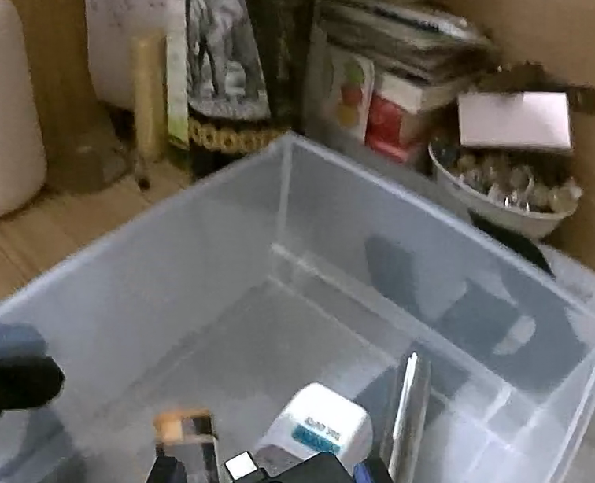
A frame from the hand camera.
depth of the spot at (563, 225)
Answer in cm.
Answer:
34.7
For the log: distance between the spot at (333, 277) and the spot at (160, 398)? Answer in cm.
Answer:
10.2
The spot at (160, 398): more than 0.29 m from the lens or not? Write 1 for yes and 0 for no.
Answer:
0
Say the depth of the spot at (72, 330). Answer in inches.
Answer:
6.2
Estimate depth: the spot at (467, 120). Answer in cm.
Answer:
29.5
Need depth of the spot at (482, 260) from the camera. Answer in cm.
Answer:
17.9
